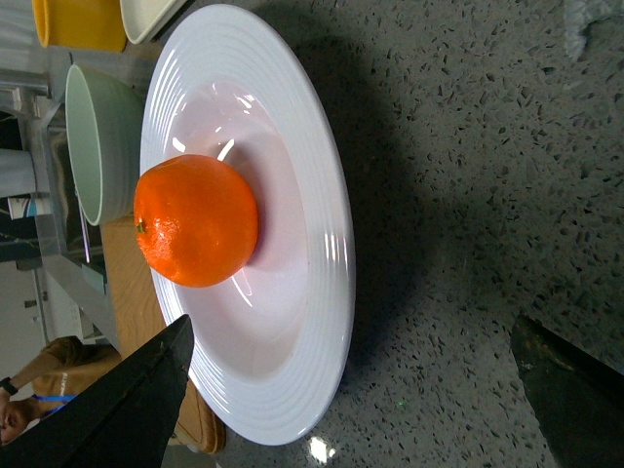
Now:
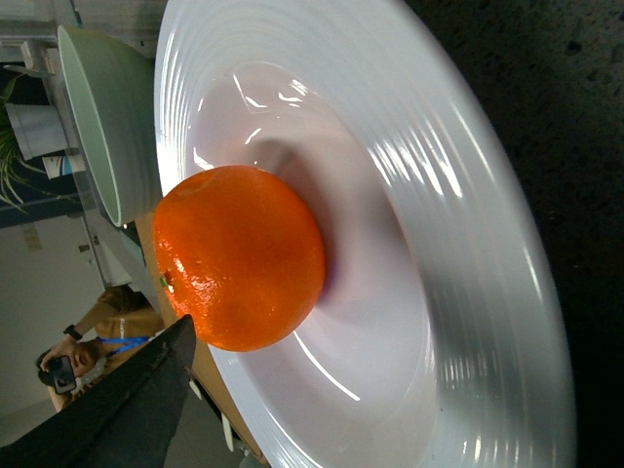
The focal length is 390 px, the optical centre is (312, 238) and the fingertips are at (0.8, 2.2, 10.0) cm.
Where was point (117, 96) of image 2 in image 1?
[113, 114]
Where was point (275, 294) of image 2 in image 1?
[219, 234]
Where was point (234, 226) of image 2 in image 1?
[195, 185]
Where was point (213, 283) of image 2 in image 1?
[176, 222]
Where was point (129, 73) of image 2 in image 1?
[124, 102]
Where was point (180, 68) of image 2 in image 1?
[170, 81]
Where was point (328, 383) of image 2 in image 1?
[246, 317]
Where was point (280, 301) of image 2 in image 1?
[222, 240]
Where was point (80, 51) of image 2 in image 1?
[88, 81]
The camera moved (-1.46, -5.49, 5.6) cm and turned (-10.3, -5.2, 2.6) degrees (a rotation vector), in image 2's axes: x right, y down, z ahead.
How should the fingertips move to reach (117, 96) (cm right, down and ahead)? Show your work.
Same point in image 1: (113, 114)
Lens distortion: small
With the camera's turn undone = (113, 114) rotated by (10.3, 5.2, -2.6) degrees = (136, 48)
Parallax in y = 48 - 96 = -48 px
Pixels from centre = 48 - 238 = -190 px
Depth = (focal length * move down - pixels from centre * move ahead) / parallax = (390 * (-5.49) - (-190) * 5.6) / (-48) = (-2141.1 - (-1064)) / (-48) = -1077.1 / (-48) = 22.4 cm
Right of the camera ~ -11.3 cm
Down from the camera ~ -8.3 cm
Offset = (right, down, depth) - fingertips = (-11.3, -8.3, 22.4) - (0.8, 2.2, 10.0) = (-12.1, -10.5, 12.4) cm
Between the fingers? no
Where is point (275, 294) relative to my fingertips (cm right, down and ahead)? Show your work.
Same point in image 1: (219, 234)
Lens distortion: small
With the camera's turn undone = (219, 234) rotated by (10.3, 5.2, -2.6) degrees = (253, 167)
Parallax in y = 167 - 294 = -127 px
Pixels from centre = 167 - 238 = -71 px
Depth = (focal length * move down - pixels from centre * move ahead) / parallax = (390 * (-5.49) - (-71) * 5.6) / (-127) = (-2141.1 - (-397.6)) / (-127) = -1743.5 / (-127) = 13.7 cm
Right of the camera = (x - centre x) * depth / focal length = (275 - 312) * 13.7 / 390 = -1.3 cm
Down from the camera = (y - centre y) * depth / focal length = (294 - 238) * 13.7 / 390 = 2.0 cm
Offset = (right, down, depth) - fingertips = (-1.3, 2.0, 13.7) - (0.8, 2.2, 10.0) = (-2.1, -0.2, 3.7) cm
Between the fingers? no
